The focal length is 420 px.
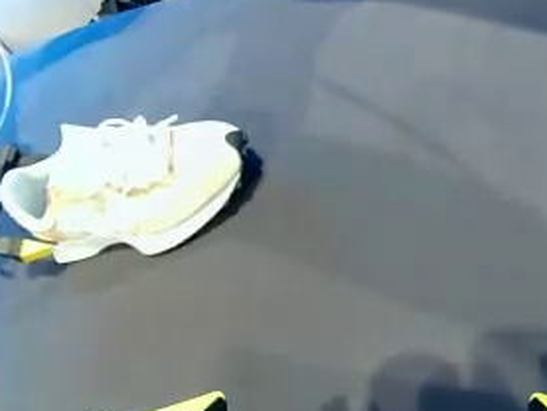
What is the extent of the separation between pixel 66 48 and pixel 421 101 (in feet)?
2.398

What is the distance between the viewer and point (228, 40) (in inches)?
20.92

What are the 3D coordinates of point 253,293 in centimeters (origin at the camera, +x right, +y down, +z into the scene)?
(-1.8, 7.5, 35.5)

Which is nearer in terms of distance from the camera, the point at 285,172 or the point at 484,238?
the point at 484,238

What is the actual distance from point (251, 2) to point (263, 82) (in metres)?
0.177

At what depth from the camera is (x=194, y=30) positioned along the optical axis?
57.6cm

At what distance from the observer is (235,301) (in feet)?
1.176

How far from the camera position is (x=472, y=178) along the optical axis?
0.325 m

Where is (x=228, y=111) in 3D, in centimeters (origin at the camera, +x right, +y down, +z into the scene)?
(-5.4, -10.5, 46.6)

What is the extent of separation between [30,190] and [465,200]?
43.8cm

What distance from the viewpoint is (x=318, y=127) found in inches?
16.08

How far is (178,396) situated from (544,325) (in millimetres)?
312

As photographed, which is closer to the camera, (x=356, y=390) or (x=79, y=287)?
(x=356, y=390)

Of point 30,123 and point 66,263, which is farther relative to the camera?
point 30,123

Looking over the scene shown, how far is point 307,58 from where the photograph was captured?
0.461 meters

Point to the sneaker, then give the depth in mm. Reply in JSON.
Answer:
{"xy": [129, 182], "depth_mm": 368}

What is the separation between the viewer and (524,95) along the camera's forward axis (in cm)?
34.2

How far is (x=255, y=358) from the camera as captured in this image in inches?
12.97
